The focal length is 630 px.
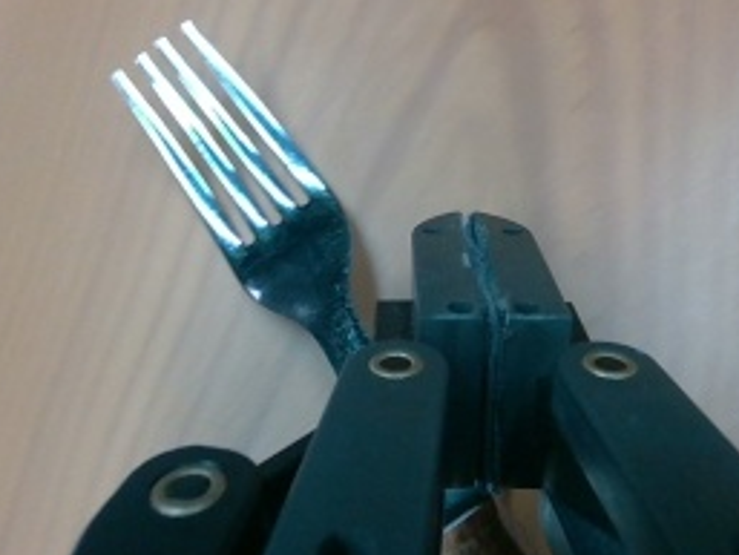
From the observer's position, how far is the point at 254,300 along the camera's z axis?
0.403ft

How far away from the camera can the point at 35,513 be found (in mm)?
123

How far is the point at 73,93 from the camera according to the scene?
0.150m

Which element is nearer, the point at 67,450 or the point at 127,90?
the point at 67,450

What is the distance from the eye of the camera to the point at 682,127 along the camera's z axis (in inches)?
4.29

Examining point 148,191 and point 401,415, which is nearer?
point 401,415

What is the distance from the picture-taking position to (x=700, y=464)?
0.189 ft

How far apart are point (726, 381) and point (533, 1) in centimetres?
8.1

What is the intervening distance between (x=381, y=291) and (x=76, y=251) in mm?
70

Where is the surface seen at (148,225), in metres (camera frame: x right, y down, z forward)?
(-0.045, -0.011, 0.134)

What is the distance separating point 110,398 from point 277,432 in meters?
0.036

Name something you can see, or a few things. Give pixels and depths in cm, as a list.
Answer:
- fork (245, 194): 12.9 cm

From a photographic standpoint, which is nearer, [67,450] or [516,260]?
[516,260]

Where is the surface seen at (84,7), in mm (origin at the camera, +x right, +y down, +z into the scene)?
(-67, -64, 156)

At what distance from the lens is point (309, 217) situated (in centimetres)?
12.3

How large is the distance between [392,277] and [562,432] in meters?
0.044

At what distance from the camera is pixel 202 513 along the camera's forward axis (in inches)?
2.31

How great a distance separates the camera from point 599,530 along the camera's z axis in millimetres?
67
